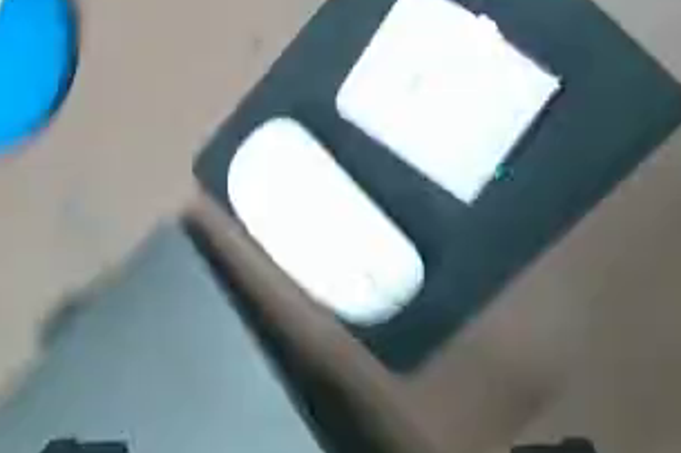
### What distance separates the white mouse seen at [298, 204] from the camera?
43.2 centimetres.

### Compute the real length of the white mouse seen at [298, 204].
11.8 centimetres.

